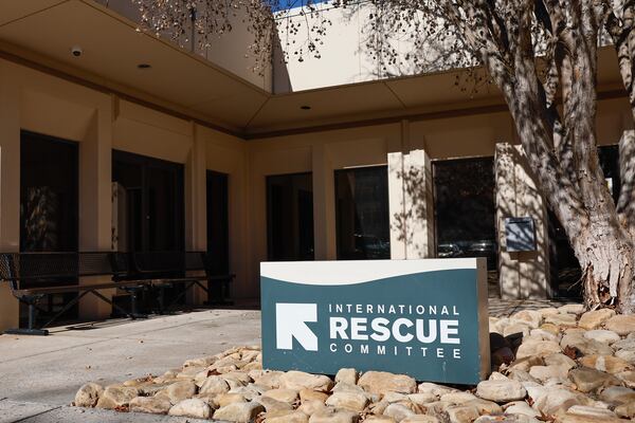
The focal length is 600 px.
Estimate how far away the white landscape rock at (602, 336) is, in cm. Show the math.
Edges: (585, 332), (620, 339)
Real span ≈ 31.8 cm
Apparent span = √((620 − 585)² + (339 − 332)²) = 36 px
Depth = focal length × real span / apparent span = 600 × 31.8 / 36 = 530.0 cm
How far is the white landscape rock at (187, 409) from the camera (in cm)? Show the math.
Edges: (170, 407), (211, 411)
Real span ≈ 26.3 cm
Apparent span = √((211 − 170)² + (411 − 407)²) = 41 px
Depth = focal length × real span / apparent span = 600 × 26.3 / 41 = 384.9 cm
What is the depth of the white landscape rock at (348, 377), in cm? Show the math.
Edges: (335, 376), (358, 376)
Real span ≈ 16.9 cm
Apparent span = 358 − 335 = 23 px
Depth = focal length × real span / apparent span = 600 × 16.9 / 23 = 440.9 cm
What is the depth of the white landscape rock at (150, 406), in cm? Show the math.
Edges: (129, 403), (171, 406)
Real span ≈ 28.0 cm
Apparent span = √((171 − 129)² + (406 − 403)²) = 42 px
Depth = focal length × real span / apparent span = 600 × 28.0 / 42 = 400.0 cm
